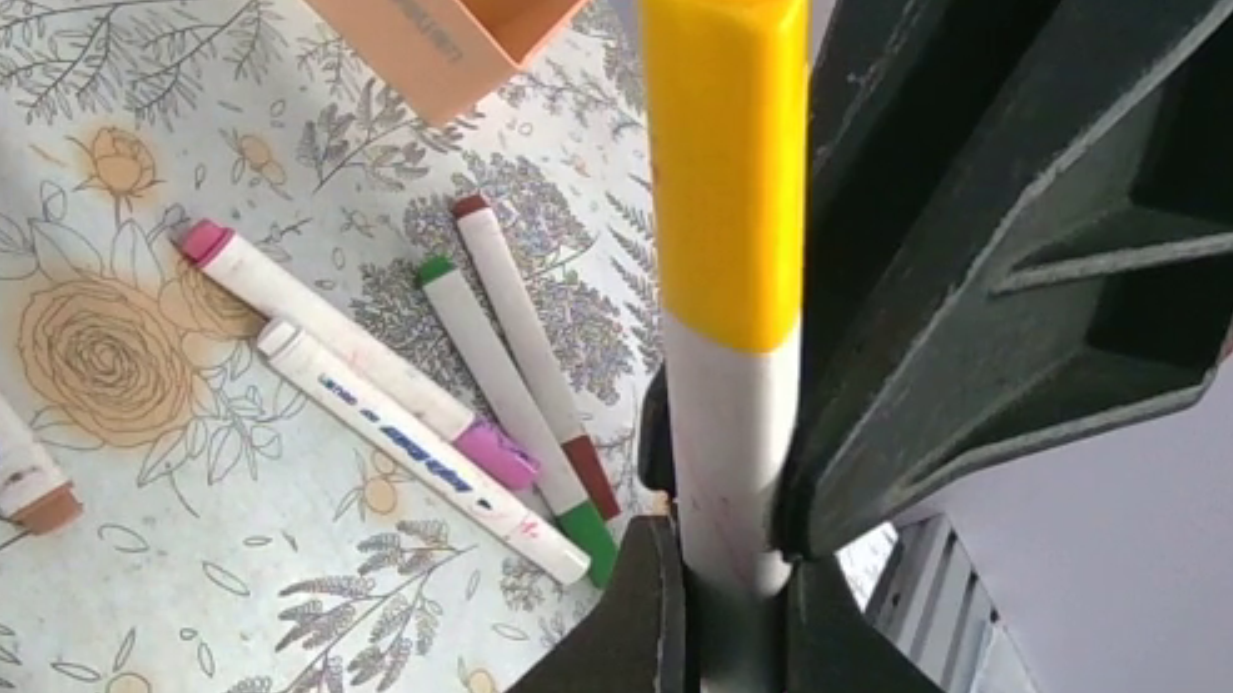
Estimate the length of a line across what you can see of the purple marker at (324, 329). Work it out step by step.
Real span ~ 12.2 cm
Edges: (191, 231), (531, 483)
Span in the image = sqrt((531 - 191)**2 + (483 - 231)**2) = 423 px
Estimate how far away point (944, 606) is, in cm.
62.8
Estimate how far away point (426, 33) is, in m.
0.361
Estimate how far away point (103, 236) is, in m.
0.257
